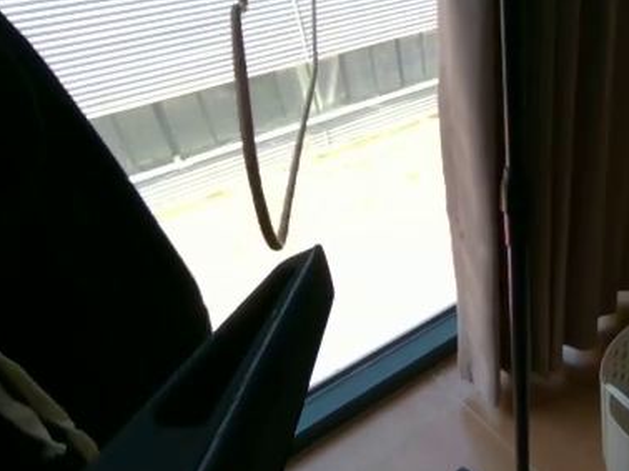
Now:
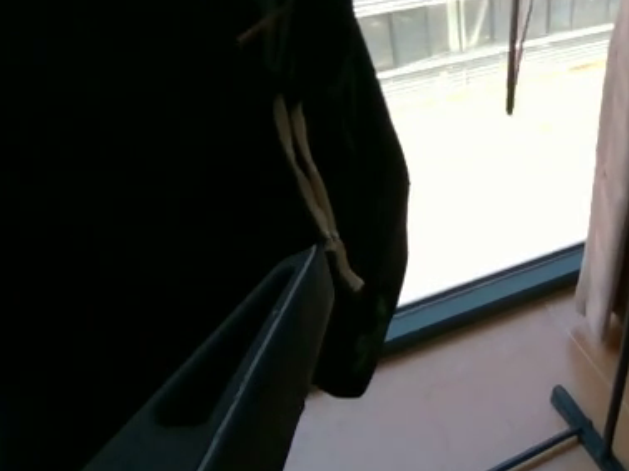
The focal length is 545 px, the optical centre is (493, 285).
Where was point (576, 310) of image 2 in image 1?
[463, 378]
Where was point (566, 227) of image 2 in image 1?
[441, 290]
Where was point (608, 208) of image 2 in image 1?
[472, 268]
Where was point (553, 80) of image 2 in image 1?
[393, 143]
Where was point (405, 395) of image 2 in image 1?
out of view
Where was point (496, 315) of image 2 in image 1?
[382, 400]
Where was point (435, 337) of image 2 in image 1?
[315, 440]
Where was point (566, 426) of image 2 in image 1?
out of view
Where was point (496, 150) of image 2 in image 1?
[346, 224]
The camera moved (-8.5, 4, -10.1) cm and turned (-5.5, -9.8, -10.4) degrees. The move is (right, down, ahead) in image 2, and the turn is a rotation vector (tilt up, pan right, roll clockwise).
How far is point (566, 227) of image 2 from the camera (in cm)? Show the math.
Same point in image 1: (441, 290)
Lens distortion: small
Without the rotation = (441, 290) rotated by (5.5, 9.8, 10.4) degrees = (539, 237)
Disparity in x = 539 − 566 = -27 px
Pixels from centre = 539 − 493 = 46 px
Depth = (focal length × move right − pixels from centre × move ahead) / disparity = (545 × (-8.5) − 46 × (-10.1)) / (-27) = (-4632.5 − (-464.6)) / (-27) = -4167.9 / (-27) = 154.4 cm
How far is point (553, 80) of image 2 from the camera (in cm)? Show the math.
Same point in image 1: (393, 143)
Lens distortion: small
Without the rotation = (393, 143) rotated by (5.5, 9.8, 10.4) degrees = (518, 80)
Disparity in x = 518 − 553 = -35 px
Pixels from centre = 518 − 493 = 25 px
Depth = (focal length × move right − pixels from centre × move ahead) / disparity = (545 × (-8.5) − 25 × (-10.1)) / (-35) = (-4632.5 − (-252.5)) / (-35) = -4380 / (-35) = 125.1 cm
